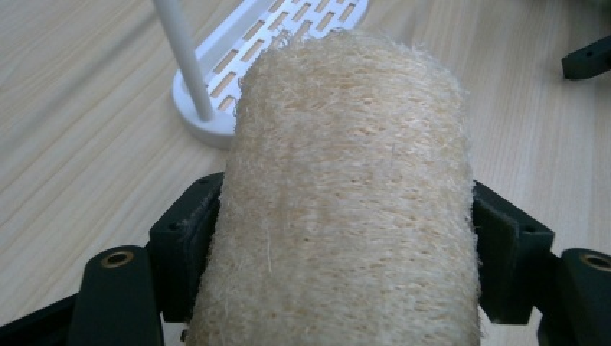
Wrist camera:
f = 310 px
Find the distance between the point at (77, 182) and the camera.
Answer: around 153 millimetres
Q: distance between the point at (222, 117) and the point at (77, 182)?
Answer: around 79 millimetres
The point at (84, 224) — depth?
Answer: around 144 millimetres
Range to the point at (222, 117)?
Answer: around 154 millimetres
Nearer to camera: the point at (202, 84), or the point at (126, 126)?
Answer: the point at (202, 84)
